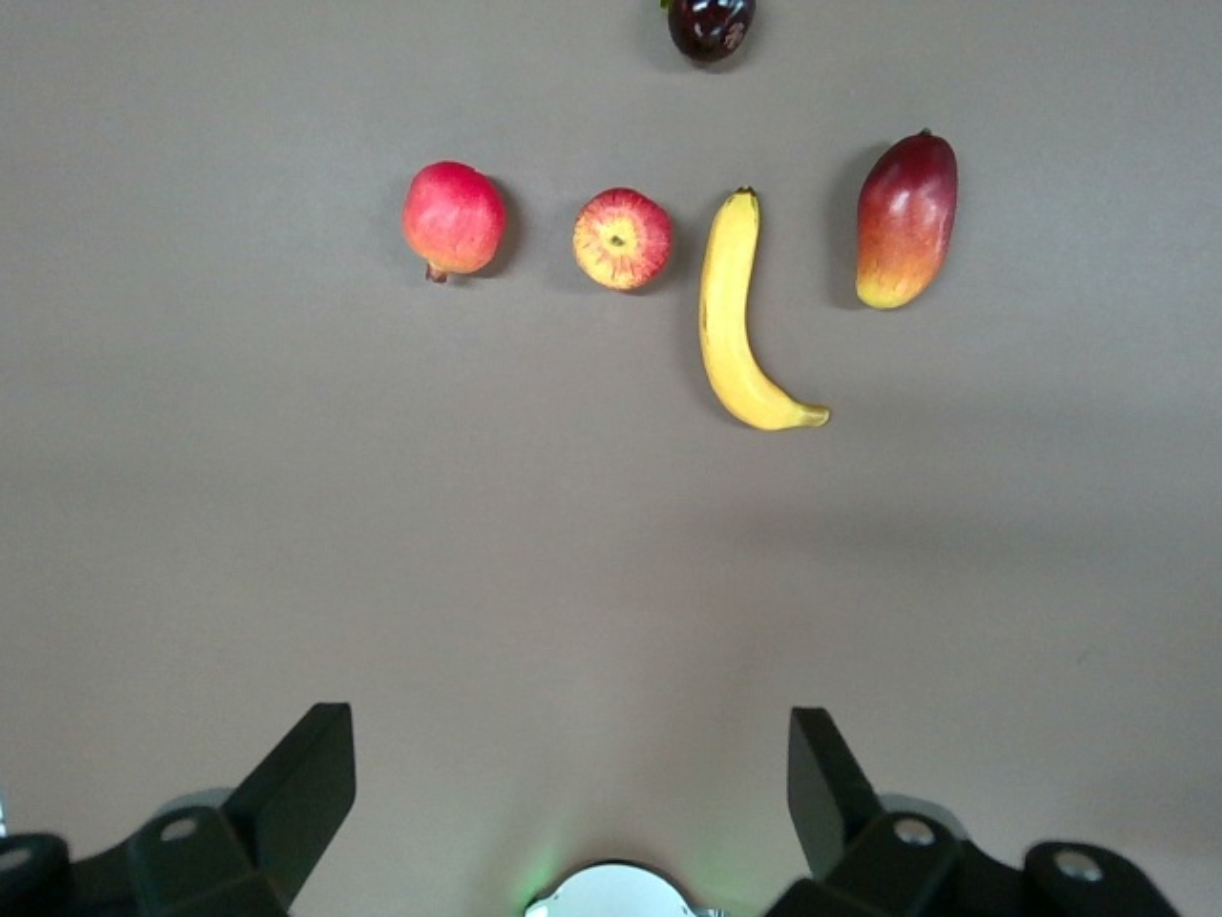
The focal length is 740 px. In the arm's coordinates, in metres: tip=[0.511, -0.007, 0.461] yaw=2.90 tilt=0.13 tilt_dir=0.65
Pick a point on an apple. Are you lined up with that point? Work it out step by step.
Apple: at (623, 239)
Going straight down, the gripper lands at: (651, 433)
Gap right in the image ~ -0.016 m
Gap up in the image ~ 0.150 m
Image right, in the arm's axes = (cos(yaw), sin(yaw)) = (cos(2.90), sin(2.90)) = (-0.971, 0.239)
Image up, in the arm's axes = (-sin(yaw), cos(yaw)) = (-0.239, -0.971)
Move = gap right * image right + gap up * image up = -0.016 * (-0.971, 0.239) + 0.150 * (-0.239, -0.971) = (-0.020, -0.149) m
New position = tip + move = (0.511, -0.007) + (-0.020, -0.149) = (0.491, -0.156) m
Distance to move = sqrt((-0.020)**2 + (-0.149)**2) = 0.150 m
Lined up (within 0.02 m)? 0.150 >= 0.02, so no
